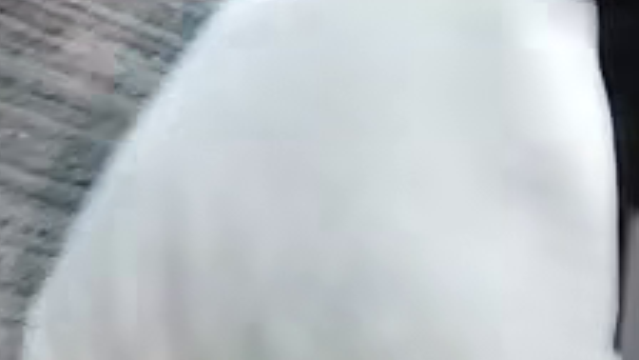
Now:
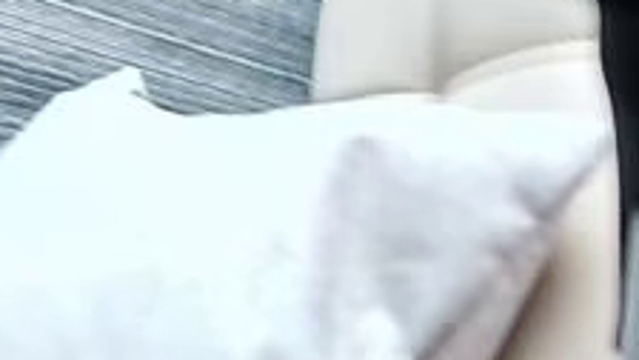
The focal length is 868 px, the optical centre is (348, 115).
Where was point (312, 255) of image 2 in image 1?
out of view
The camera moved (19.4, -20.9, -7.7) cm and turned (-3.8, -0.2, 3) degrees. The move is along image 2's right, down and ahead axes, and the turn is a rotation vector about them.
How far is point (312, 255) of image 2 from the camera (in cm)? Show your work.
In image 1: out of view, so can't triangulate
Depth ≈ 31.3 cm
